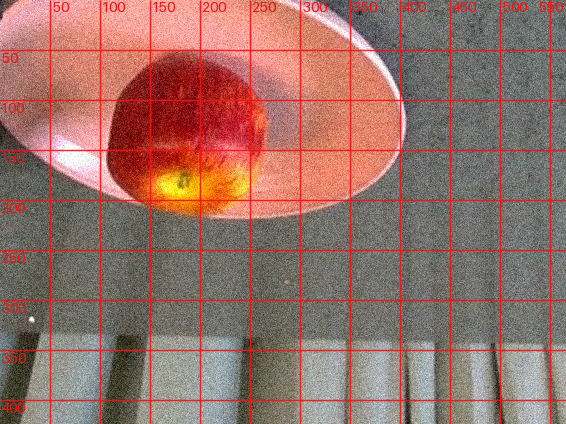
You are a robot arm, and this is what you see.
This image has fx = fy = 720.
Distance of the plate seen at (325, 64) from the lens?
approximately 33.8cm
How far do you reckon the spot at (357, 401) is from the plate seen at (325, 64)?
approximately 45.9cm
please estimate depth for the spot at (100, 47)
approximately 34.5cm
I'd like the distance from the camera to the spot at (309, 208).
approximately 41.9cm
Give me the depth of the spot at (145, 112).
approximately 31.3cm
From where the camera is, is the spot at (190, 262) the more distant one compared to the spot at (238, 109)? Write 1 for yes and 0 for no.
1
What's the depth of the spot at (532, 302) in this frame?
approximately 63.0cm
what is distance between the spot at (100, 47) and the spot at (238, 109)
approximately 7.6cm
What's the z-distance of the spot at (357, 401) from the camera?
approximately 71.5cm
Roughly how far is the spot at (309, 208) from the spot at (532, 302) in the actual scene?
approximately 30.9cm
